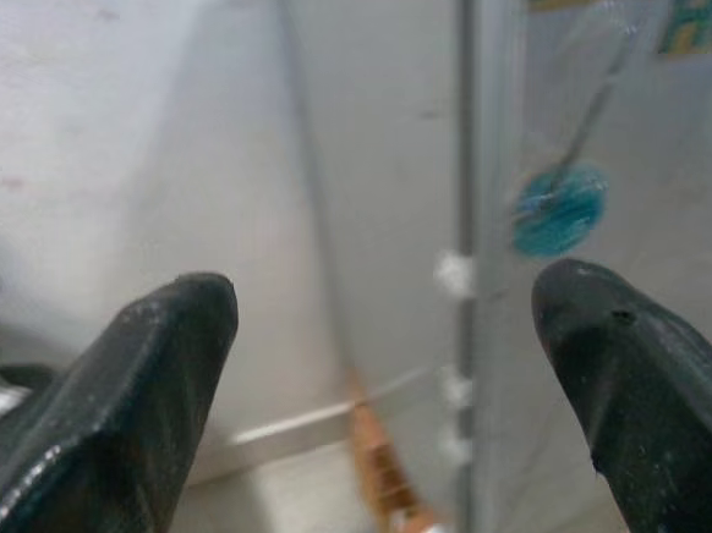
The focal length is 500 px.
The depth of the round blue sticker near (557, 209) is 28.3 cm.
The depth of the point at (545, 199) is 27.7 cm.
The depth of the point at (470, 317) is 37.0 cm.
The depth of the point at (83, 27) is 58.6 cm.
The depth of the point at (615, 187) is 28.8 cm.
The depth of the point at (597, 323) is 7.6 cm.
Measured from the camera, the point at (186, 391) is 7.5 cm away.
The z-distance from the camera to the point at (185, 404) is 7.4 cm.
